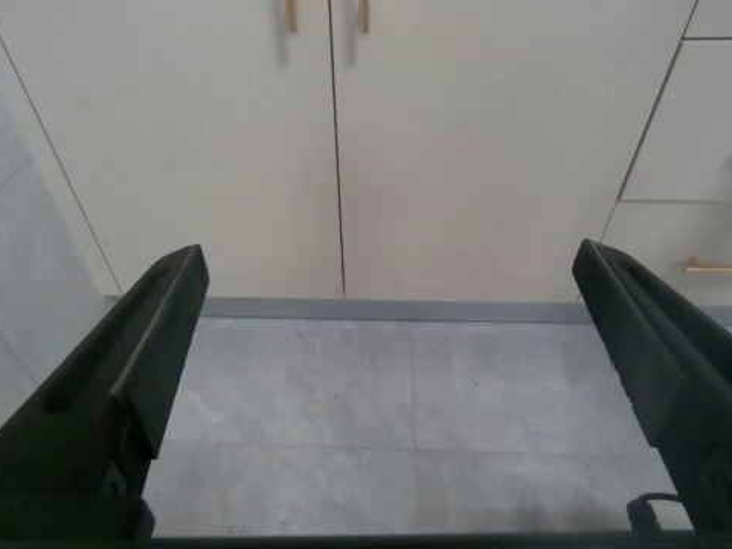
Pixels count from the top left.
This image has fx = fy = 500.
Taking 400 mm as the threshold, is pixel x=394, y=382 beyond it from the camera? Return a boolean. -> True
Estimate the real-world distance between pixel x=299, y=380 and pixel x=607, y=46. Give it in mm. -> 674
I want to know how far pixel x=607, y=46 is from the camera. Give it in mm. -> 562
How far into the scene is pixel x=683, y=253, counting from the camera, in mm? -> 789
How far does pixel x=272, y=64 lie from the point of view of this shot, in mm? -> 580
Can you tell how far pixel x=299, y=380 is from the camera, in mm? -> 867
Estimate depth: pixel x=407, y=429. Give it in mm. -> 796
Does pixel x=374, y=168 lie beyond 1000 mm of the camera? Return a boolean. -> False
